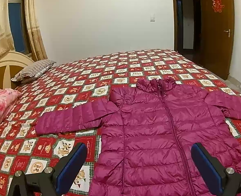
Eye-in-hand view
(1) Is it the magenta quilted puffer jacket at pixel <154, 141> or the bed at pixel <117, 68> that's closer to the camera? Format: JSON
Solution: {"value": "magenta quilted puffer jacket"}
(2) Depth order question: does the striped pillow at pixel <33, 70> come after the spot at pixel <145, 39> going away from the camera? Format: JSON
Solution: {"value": false}
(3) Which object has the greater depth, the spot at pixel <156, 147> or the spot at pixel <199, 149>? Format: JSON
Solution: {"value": "spot at pixel <156, 147>"}
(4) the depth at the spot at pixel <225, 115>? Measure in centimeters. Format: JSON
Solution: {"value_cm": 33.3}
